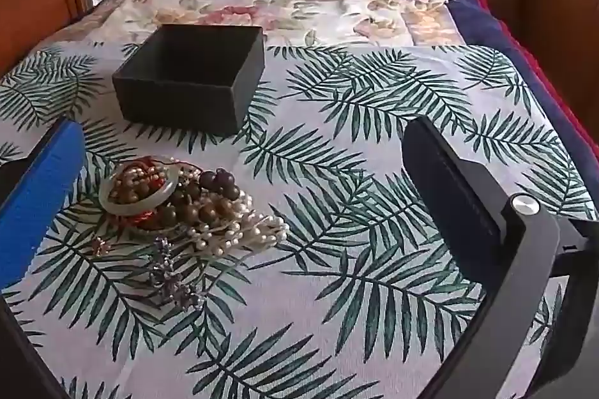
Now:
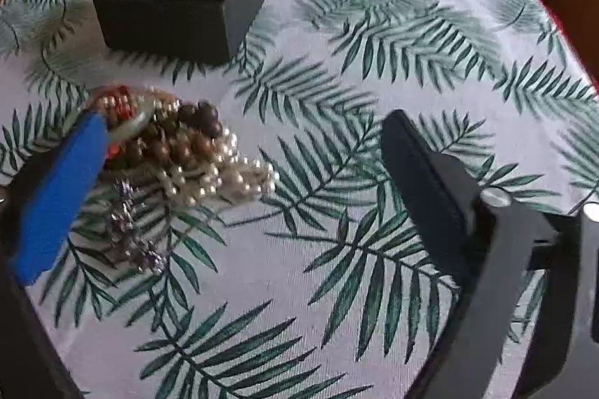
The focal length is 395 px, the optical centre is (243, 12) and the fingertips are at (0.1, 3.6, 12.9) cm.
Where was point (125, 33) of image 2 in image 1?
[143, 109]
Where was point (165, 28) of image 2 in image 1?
[180, 105]
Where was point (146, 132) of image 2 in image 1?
[173, 197]
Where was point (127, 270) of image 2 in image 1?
[171, 310]
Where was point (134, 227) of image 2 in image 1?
[175, 275]
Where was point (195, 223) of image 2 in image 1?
[224, 268]
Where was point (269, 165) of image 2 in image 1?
[280, 218]
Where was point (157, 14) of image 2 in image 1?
[172, 94]
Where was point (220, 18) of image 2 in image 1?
[230, 98]
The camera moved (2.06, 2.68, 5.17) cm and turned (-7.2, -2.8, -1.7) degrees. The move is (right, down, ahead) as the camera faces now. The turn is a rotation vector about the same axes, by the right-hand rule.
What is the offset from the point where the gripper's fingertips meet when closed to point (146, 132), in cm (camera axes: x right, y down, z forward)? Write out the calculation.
Match in image 1: (173, 197)
Lens distortion: large, but it has little effect on this depth
Corrected for the turn = (173, 197) rotated by (7.2, 2.8, 1.7) degrees = (191, 137)
Parallax in x = 191 − 146 = 45 px
Pixels from centre = 191 − 243 = -52 px
Depth = (focal length × move right − pixels from centre × move ahead) ÷ parallax = (395 × 2.06 − (-52) × 5.17) ÷ 45 = (813.7 − (-268.84)) ÷ 45 = 1082.54 ÷ 45 = 24.1 cm
Right of the camera ≈ -6.2 cm
Down from the camera ≈ 7.7 cm
From the fingertips = (right, down, depth) − fingertips = (-6.2, 7.7, 24.1) − (0.1, 3.6, 12.9) = (-6.3, 4.1, 11.2) cm
Between the fingers? no
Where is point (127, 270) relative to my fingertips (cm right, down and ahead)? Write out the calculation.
Match in image 1: (171, 310)
Lens distortion: large, but it has little effect on this depth
Corrected for the turn = (171, 310) rotated by (7.2, 2.8, 1.7) degrees = (188, 235)
Parallax in x = 188 − 127 = 61 px
Pixels from centre = 188 − 243 = -55 px
Depth = (focal length × move right − pixels from centre × move ahead) ÷ parallax = (395 × 2.06 − (-55) × 5.17) ÷ 61 = (813.7 − (-284.35)) ÷ 61 = 1098.05 ÷ 61 = 18.0 cm
Right of the camera ≈ -6.5 cm
Down from the camera ≈ 14.5 cm
From the fingertips = (right, down, depth) − fingertips = (-6.5, 14.5, 18.0) − (0.1, 3.6, 12.9) = (-6.6, 10.9, 5.1) cm
Between the fingers? no
